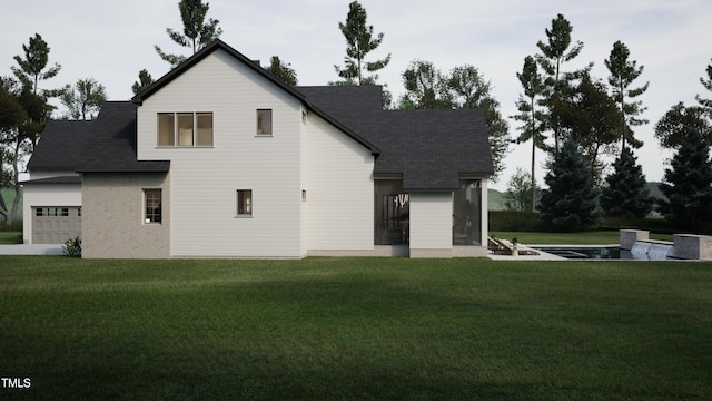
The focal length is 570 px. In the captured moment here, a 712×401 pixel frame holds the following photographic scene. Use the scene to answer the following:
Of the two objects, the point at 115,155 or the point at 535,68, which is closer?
the point at 115,155

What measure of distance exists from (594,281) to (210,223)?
1429 centimetres

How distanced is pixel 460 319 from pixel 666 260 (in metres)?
16.3

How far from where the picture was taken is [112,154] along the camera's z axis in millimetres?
23516

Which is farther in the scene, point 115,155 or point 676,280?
point 115,155

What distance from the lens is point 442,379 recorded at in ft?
23.5

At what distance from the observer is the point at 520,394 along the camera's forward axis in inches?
260

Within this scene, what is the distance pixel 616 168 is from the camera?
50594mm

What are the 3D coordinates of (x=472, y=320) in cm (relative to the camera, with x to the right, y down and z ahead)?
(220, 226, 1077)

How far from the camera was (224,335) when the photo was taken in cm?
951

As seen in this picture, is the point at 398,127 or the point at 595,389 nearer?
the point at 595,389

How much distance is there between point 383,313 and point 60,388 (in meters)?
6.12

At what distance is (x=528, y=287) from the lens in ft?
49.5

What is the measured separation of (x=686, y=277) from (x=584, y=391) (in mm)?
13113

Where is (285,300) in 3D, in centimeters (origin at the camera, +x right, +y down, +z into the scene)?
(-161, 227, 1297)

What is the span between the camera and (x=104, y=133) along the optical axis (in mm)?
24812

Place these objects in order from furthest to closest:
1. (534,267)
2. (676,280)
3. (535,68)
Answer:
(535,68) → (534,267) → (676,280)

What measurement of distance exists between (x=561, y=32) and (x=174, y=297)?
53565mm

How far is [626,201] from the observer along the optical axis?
49.6 metres

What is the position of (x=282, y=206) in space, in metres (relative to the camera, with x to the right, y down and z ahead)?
(-2.93, 0.24, 22.55)

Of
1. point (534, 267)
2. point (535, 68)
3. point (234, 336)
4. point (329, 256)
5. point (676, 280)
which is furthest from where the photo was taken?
point (535, 68)

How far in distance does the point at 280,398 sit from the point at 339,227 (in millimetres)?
17659

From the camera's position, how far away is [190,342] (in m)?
9.06
